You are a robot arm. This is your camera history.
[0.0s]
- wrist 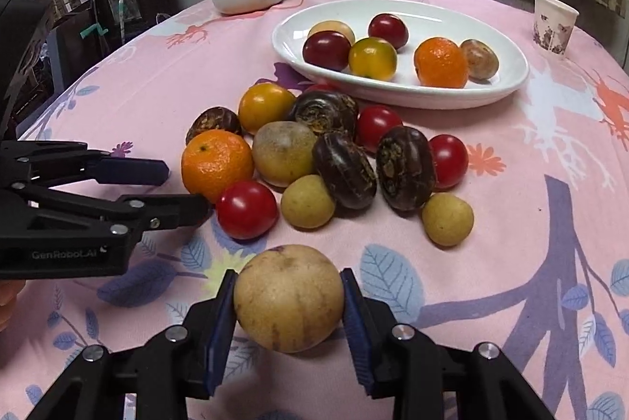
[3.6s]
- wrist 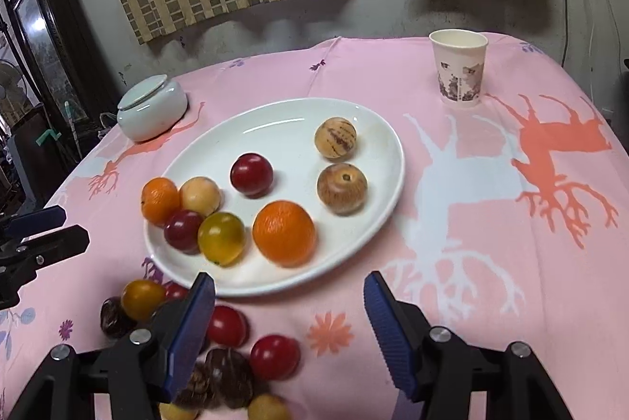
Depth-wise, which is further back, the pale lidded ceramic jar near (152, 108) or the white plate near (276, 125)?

pale lidded ceramic jar

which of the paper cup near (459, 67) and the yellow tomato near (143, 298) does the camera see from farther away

paper cup

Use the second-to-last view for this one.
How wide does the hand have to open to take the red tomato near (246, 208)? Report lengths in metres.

0.032

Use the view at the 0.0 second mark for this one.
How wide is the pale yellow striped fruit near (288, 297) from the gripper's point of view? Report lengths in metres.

0.039

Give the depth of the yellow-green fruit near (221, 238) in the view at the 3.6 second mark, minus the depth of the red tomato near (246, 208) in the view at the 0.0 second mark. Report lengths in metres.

0.074

